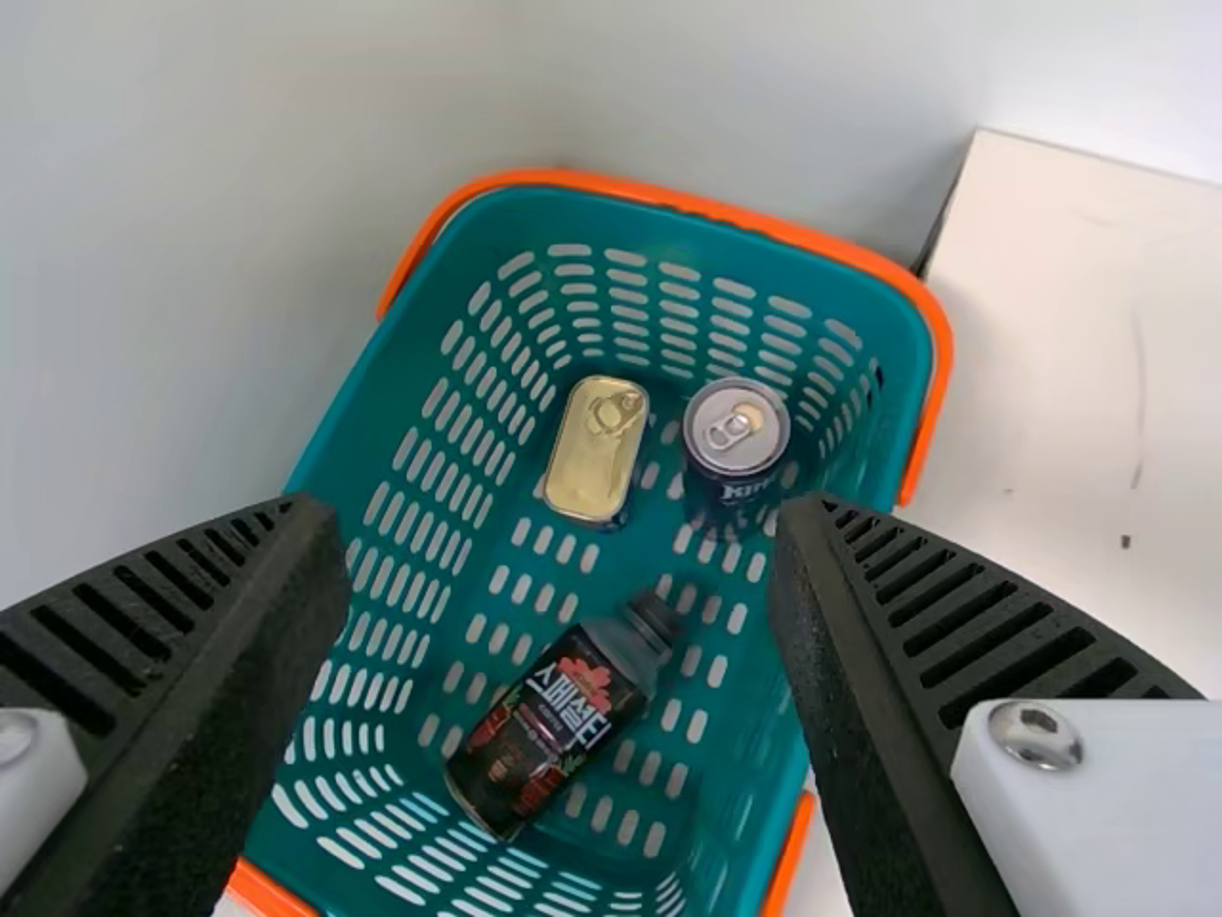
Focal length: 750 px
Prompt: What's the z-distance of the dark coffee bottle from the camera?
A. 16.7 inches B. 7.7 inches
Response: A

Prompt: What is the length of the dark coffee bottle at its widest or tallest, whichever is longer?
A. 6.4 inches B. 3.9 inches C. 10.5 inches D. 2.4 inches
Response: A

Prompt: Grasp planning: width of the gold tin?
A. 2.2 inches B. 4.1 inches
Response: A

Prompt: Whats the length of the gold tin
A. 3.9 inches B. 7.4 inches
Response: A

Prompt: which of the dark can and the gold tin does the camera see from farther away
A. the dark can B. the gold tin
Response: B

